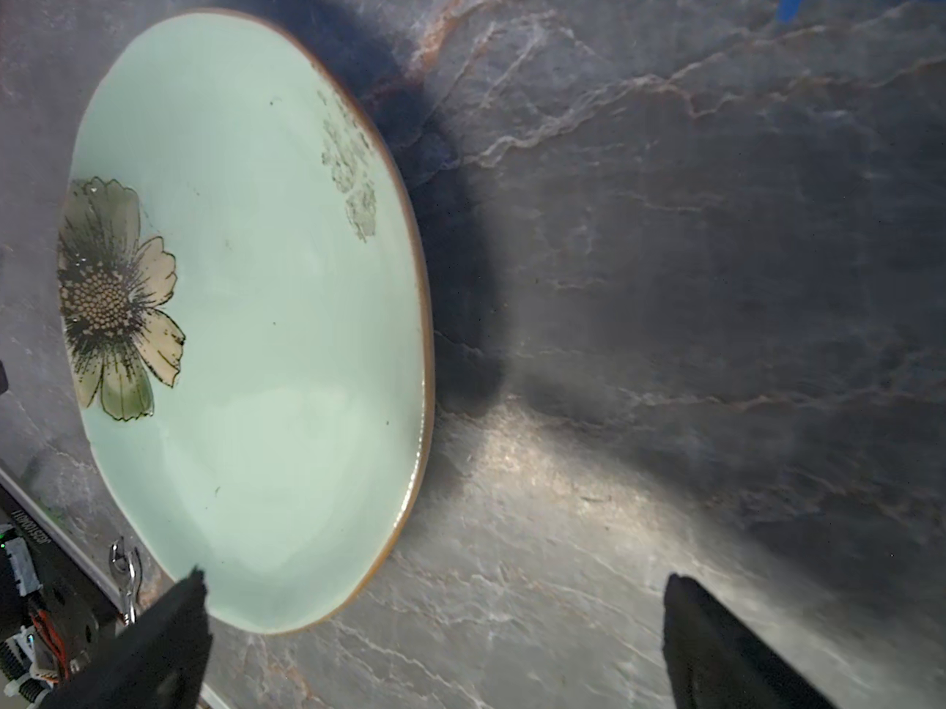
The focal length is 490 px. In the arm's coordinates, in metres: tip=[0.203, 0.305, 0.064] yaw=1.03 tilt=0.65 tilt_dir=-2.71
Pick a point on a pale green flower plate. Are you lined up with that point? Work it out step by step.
Pale green flower plate: at (248, 319)
Going straight down, the gripper lands at: (530, 494)
Offset right in the image ~ -0.105 m
Offset up in the image ~ 0.042 m
Image right, in the arm's axes = (cos(yaw), sin(yaw)) = (cos(1.03), sin(1.03)) = (0.515, 0.857)
Image up, in the arm's axes = (-sin(yaw), cos(yaw)) = (-0.857, 0.515)
Move = offset right * image right + offset up * image up = -0.105 * (0.515, 0.857) + 0.042 * (-0.857, 0.515) = (-0.090, -0.068) m
Target = tip + move = (0.203, 0.305) + (-0.090, -0.068) = (0.113, 0.237) m
Distance to move = sqrt((-0.090)**2 + (-0.068)**2) = 0.113 m
Lined up (within 0.02 m)? 0.113 >= 0.02, so no
